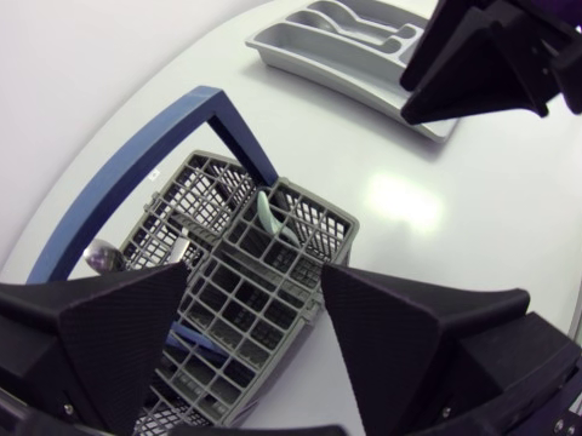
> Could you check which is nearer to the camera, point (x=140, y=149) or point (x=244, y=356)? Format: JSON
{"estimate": "point (x=140, y=149)"}
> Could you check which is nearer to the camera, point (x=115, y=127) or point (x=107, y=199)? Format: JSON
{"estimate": "point (x=107, y=199)"}
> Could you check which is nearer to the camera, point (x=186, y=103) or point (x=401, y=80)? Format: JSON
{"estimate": "point (x=186, y=103)"}
